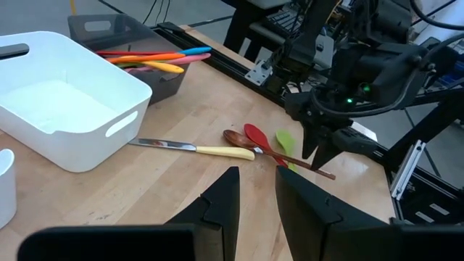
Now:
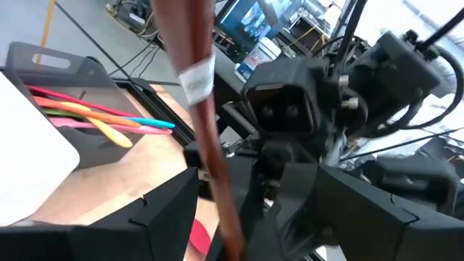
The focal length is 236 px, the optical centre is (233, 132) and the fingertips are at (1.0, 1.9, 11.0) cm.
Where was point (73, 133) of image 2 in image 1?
[139, 72]
